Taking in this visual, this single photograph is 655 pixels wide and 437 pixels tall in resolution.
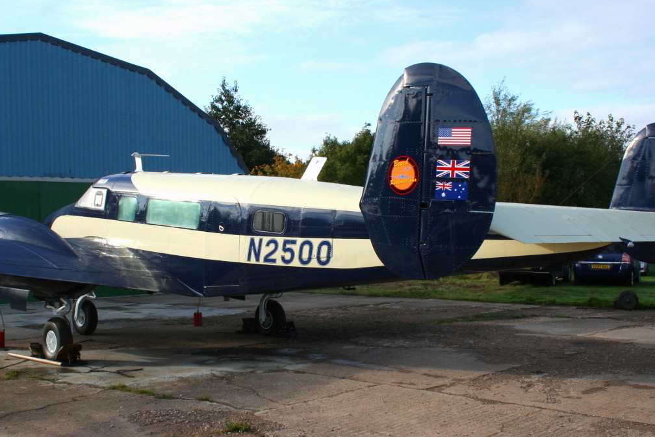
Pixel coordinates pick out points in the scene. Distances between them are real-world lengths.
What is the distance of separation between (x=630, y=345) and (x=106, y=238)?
32.3 feet

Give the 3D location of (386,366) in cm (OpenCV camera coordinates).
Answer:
(93, 231, 979)

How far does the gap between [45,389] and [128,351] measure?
9.08 ft

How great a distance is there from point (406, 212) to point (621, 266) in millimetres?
16981

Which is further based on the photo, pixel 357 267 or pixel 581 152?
pixel 581 152

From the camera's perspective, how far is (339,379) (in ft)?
29.2

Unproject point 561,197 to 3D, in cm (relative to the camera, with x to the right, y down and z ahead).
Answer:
(1408, -125, 3799)

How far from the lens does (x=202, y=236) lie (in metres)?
10.7

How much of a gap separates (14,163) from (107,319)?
253 inches

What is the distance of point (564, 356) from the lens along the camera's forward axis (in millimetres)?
10358

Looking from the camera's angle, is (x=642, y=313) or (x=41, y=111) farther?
(x=41, y=111)

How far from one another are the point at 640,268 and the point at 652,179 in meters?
14.8

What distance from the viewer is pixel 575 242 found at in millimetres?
8841

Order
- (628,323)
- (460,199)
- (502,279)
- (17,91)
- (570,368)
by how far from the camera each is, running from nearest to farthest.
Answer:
(460,199) → (570,368) → (628,323) → (17,91) → (502,279)

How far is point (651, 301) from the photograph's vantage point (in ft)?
54.8

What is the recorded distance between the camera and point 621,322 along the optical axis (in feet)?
45.9

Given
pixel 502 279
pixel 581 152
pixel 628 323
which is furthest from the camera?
pixel 581 152

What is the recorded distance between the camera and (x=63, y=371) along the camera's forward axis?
31.3ft

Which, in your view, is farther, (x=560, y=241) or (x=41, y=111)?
(x=41, y=111)

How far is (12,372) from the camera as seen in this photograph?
9.45 meters

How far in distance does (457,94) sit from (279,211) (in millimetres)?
3617

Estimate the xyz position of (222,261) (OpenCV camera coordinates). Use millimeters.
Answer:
(-1753, 718, 10555)

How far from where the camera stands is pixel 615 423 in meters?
6.64
